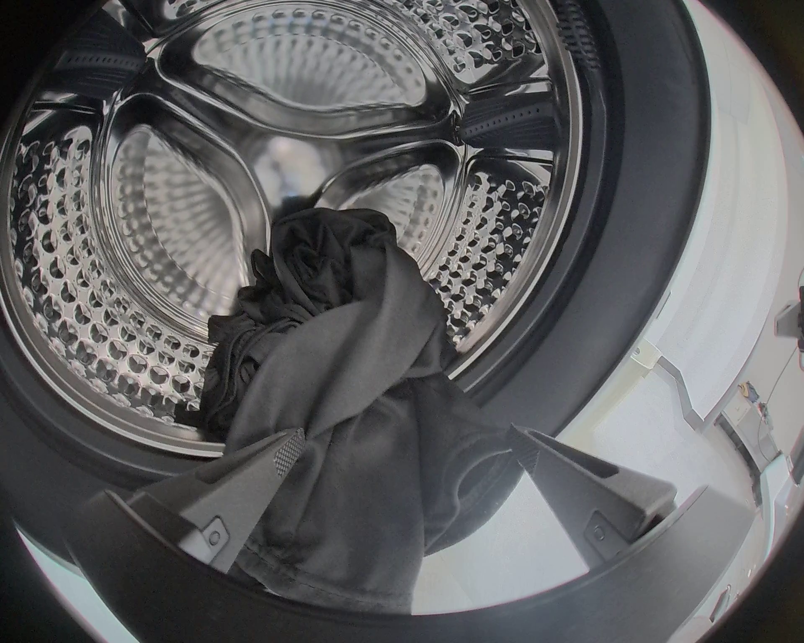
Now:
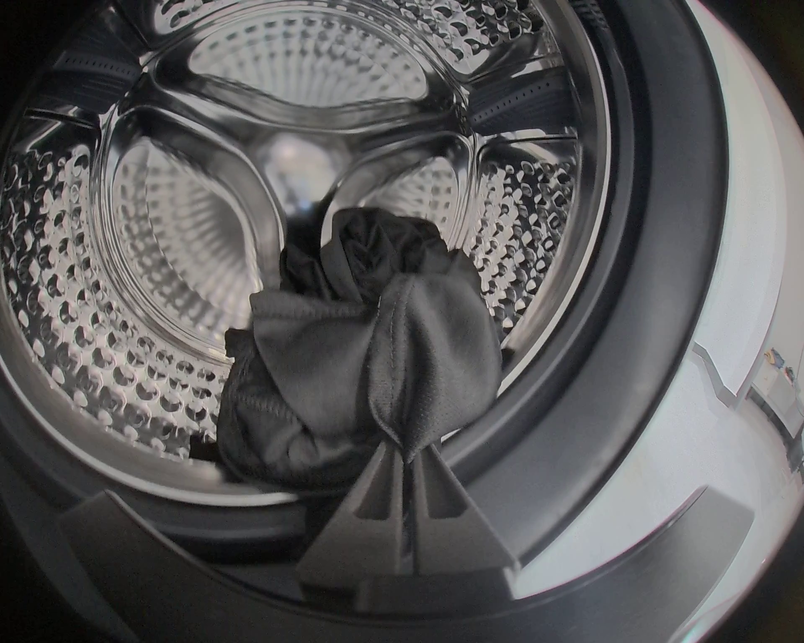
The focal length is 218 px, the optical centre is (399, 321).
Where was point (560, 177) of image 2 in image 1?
[537, 198]
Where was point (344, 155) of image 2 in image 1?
[336, 155]
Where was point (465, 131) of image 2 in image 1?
[457, 140]
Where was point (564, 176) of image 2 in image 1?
[541, 198]
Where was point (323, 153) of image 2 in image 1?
[315, 152]
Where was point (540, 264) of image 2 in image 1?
[507, 276]
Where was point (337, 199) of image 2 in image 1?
[326, 195]
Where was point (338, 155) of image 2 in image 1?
[329, 154]
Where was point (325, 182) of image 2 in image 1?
[315, 179]
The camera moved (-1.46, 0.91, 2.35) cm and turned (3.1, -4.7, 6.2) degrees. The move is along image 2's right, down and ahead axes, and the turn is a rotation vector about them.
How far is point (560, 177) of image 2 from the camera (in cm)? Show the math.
Match in image 1: (537, 198)
Lens distortion: too large to triangulate
Estimated depth: about 17.8 cm
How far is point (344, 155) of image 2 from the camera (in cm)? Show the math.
Match in image 1: (336, 155)
Lens distortion: too large to triangulate
Estimated depth: about 18.5 cm
